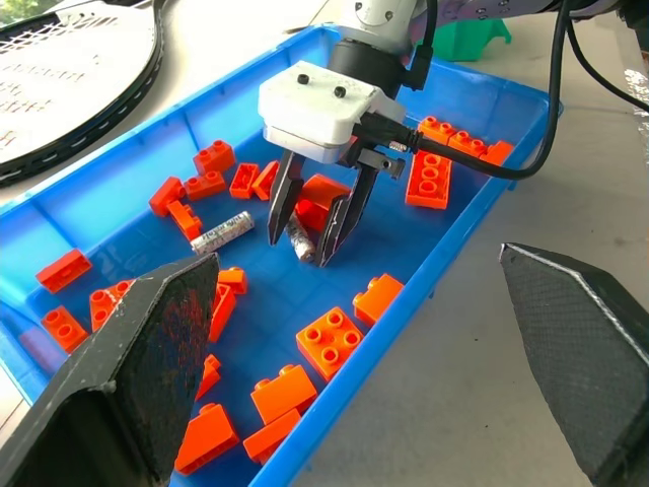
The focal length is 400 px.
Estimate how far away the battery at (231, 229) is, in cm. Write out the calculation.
Real span ≈ 4.5 cm
Opposite edges: (193, 251), (252, 217)
Span in the image = sqrt((252 - 193)^2 + (251 - 217)^2) = 68 px
Depth = focal length * real span / span in the image = 400 * 4.5 / 68 = 26.5 cm
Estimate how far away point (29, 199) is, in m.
0.234
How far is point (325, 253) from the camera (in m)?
0.256
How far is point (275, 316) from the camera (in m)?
0.242
